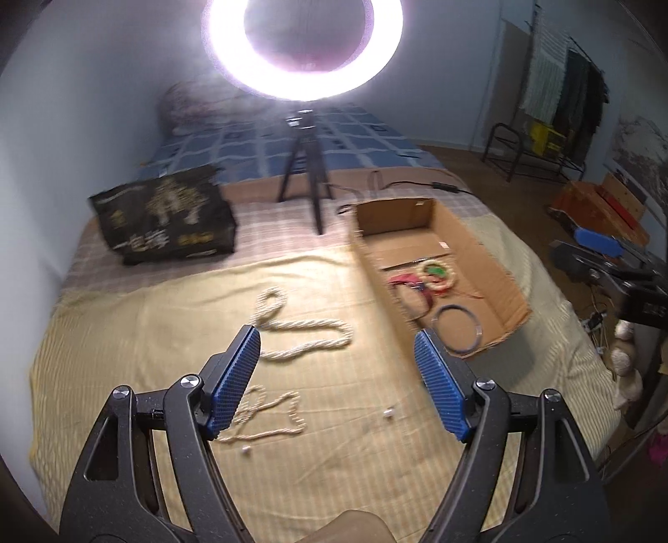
Q: Guess how far the red watch at column 408, row 281 is from the lens. Measure in centimetres.
A: Close to 28.5 centimeters.
Q: Compute the depth of the cardboard box at column 459, row 234 in camera coordinates. Measure in centimetres.
A: The depth is 38.0 centimeters.
Q: What is the distance between the camera and the clothes rack at column 515, row 164? Measure in centimetres.
A: Maybe 144.1 centimeters.
Q: What is the true 3D distance from the red watch at column 408, row 281 to the black printed bag at column 167, row 217? Measure in centimetres.
A: 34.5 centimeters or so.
Q: Of the two, the point at column 343, row 376 and the point at column 491, row 284, which is closest to the camera?
A: Pretty sure it's the point at column 343, row 376.
Q: Determine the additional camera distance of the black printed bag at column 167, row 217 over the point at column 270, row 462. Measure in centimetres.
A: Close to 12.7 centimeters.
Q: Judging from the image, how far is the cardboard box at column 459, row 234 from the clothes rack at column 515, row 164? Measure in centimetres.
A: roughly 169.1 centimeters
